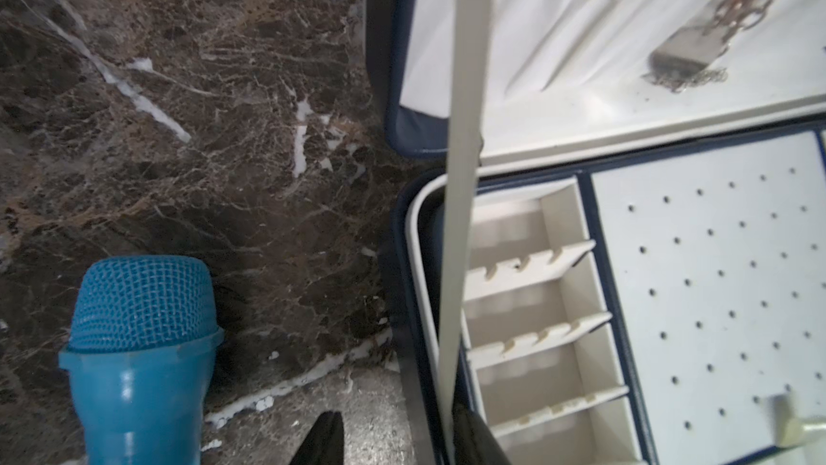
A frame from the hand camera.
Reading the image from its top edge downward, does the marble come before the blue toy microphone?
yes
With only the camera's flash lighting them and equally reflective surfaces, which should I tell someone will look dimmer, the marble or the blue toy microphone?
the marble
